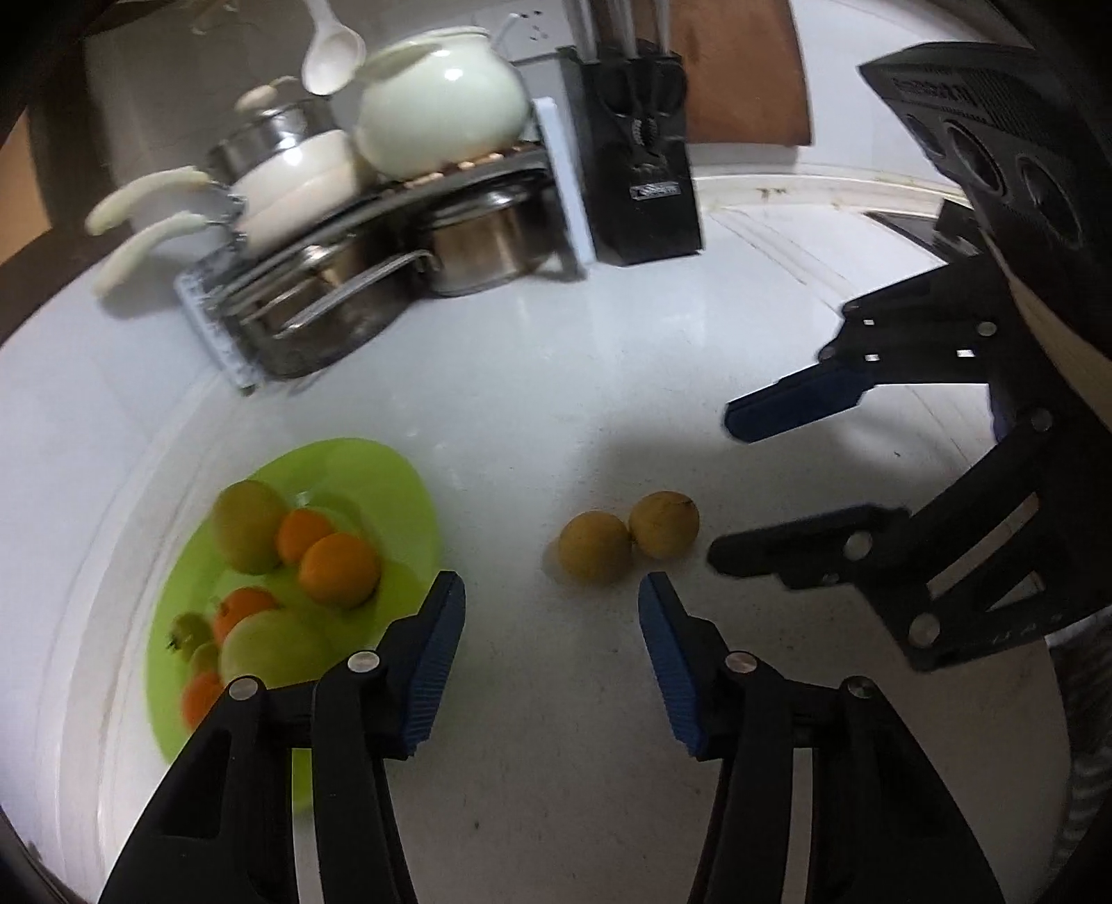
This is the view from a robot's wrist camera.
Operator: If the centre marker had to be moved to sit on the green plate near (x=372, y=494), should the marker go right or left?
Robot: left
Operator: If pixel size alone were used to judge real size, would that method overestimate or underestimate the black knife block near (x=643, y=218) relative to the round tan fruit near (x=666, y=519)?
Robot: underestimate
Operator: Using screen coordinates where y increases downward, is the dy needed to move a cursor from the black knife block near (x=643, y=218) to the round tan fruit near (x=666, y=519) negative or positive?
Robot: positive
